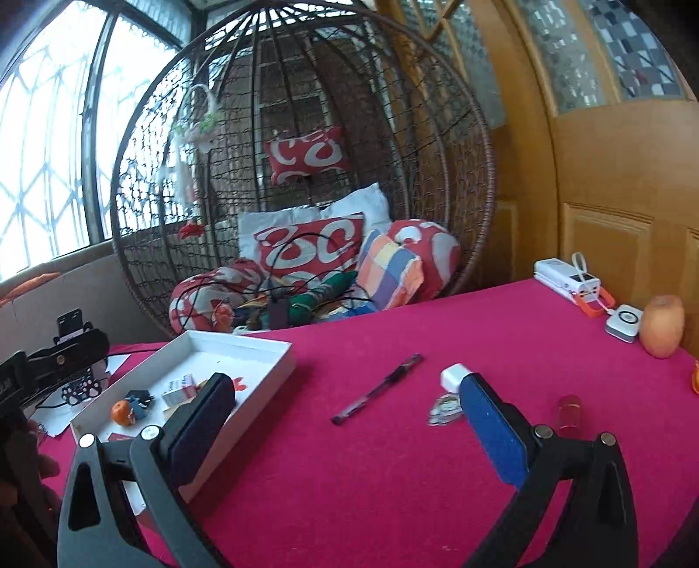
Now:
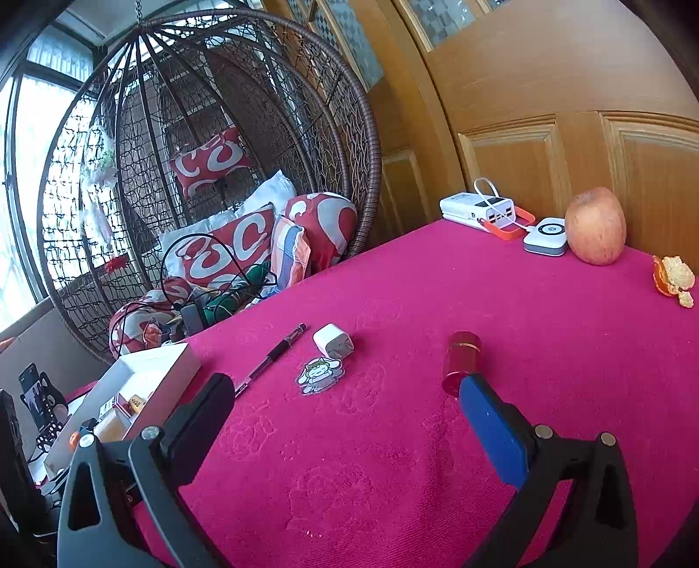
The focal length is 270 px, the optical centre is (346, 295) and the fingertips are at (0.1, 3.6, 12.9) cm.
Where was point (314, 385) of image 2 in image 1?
[443, 417]
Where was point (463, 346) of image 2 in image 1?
[574, 406]
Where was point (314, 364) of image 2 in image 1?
[445, 399]
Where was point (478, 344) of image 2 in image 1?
[580, 406]
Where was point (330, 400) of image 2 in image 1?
[459, 435]
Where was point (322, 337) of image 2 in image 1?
[453, 375]
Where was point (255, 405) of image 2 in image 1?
[377, 426]
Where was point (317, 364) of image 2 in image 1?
[448, 399]
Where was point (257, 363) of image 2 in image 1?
[374, 383]
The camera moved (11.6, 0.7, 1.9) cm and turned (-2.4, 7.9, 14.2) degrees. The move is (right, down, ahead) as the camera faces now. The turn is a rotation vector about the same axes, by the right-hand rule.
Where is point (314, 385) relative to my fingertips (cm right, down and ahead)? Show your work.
In image 1: (443, 417)
Lens distortion: too large to triangulate
Estimated depth ≈ 22.1 cm
Right of the camera ≈ -2.8 cm
Down from the camera ≈ 7.7 cm
From the fingertips = (right, down, depth) - fingertips = (-2.8, 7.7, 22.1) - (0.1, 3.6, 12.9) = (-2.9, 4.1, 9.2) cm
If I closed now, would that point be between the fingertips? no
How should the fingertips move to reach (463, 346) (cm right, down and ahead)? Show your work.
In image 1: (574, 406)
Lens distortion: too large to triangulate
Estimated depth ≈ 17.3 cm
Right of the camera ≈ 8.1 cm
Down from the camera ≈ 3.6 cm
From the fingertips = (right, down, depth) - fingertips = (8.1, 3.6, 17.3) - (0.1, 3.6, 12.9) = (8.0, 0.0, 4.4) cm
If I closed now, would that point be between the fingertips? no
